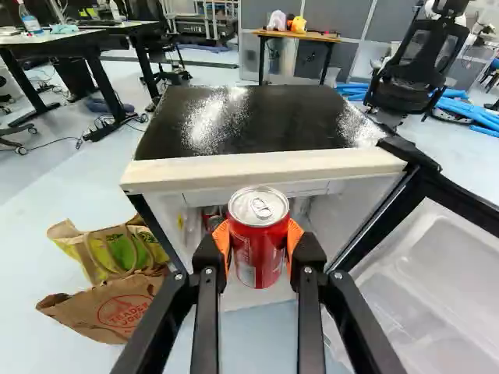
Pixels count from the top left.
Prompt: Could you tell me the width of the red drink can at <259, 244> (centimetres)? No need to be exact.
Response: 5 cm

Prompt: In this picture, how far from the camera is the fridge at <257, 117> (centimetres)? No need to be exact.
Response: 39 cm

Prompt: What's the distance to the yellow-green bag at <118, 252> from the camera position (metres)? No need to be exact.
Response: 0.84 m

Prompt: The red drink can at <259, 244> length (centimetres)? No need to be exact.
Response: 11 cm

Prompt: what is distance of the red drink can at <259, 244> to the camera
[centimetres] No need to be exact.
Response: 16 cm

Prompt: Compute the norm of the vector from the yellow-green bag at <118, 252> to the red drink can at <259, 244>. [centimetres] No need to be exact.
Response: 95 cm

